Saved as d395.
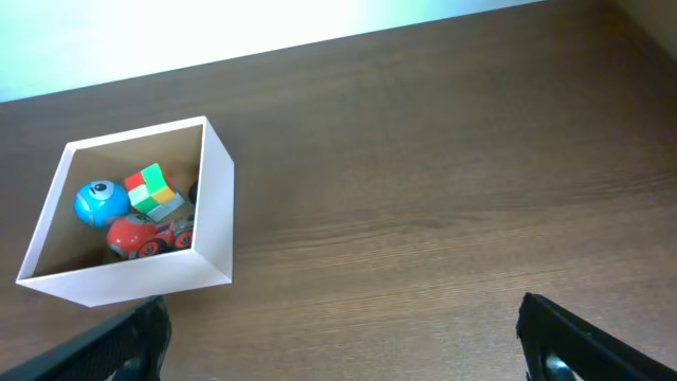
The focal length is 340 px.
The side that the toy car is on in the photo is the left.
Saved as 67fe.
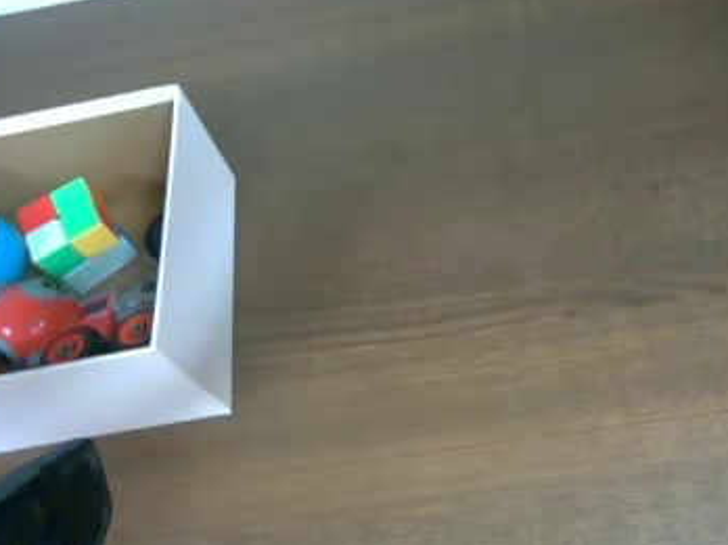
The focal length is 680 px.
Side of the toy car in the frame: left.
